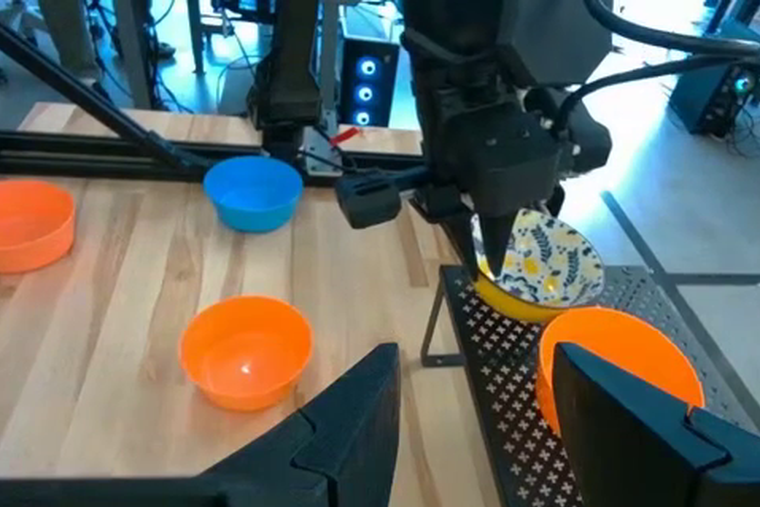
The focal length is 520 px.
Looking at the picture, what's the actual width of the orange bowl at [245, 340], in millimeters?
Best guess: 116 mm.
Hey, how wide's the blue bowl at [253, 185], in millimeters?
113 mm or so.
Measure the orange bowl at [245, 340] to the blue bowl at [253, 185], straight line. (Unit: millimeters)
About 259 mm.
